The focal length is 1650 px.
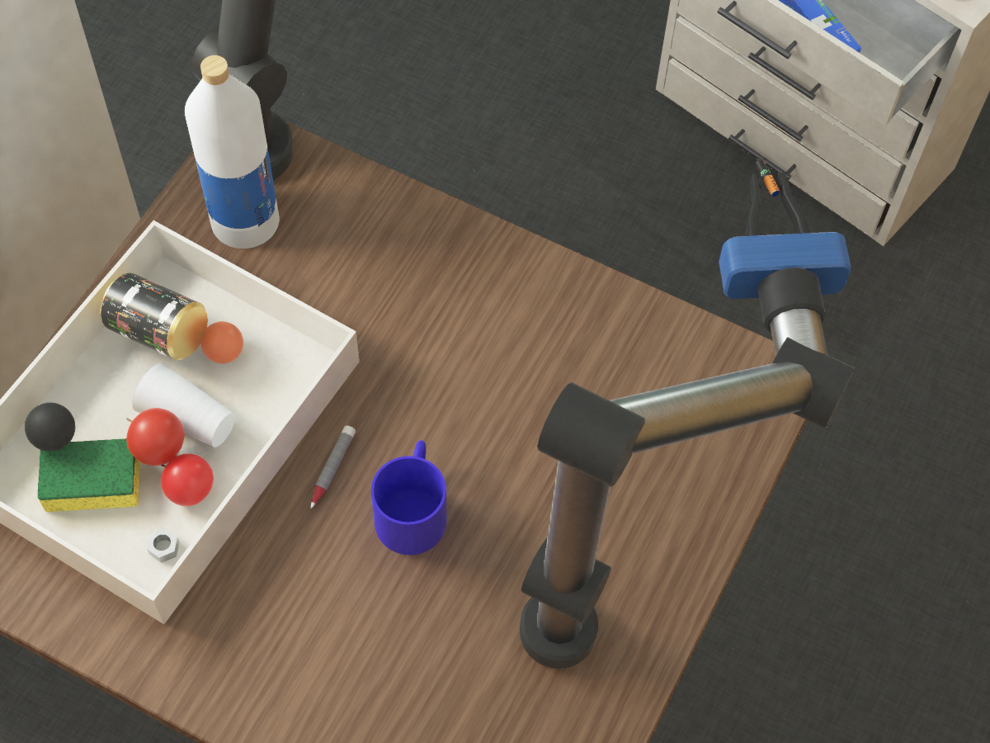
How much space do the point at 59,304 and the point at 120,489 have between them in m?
0.768

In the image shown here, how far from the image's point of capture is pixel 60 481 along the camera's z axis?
190.3cm

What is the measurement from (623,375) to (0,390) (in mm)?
1042

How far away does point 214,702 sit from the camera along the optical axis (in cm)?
182.7

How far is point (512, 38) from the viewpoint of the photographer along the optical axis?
3.434 metres

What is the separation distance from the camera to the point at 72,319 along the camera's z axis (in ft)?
6.464

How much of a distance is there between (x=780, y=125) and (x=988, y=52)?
0.410 metres

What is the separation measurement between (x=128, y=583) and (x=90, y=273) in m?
0.942

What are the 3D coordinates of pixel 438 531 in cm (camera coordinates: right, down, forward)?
(-6.5, 18.3, 189.5)

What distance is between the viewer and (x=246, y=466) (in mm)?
1962

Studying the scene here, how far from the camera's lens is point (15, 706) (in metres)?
2.735

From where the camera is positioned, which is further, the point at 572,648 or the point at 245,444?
the point at 245,444

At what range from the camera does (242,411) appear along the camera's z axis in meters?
1.996

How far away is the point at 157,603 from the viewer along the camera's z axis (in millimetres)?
1817

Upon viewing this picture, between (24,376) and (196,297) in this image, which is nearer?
(24,376)

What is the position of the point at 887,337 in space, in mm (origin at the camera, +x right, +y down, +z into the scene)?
(739, -65, 3108)

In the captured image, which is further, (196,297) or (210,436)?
(196,297)
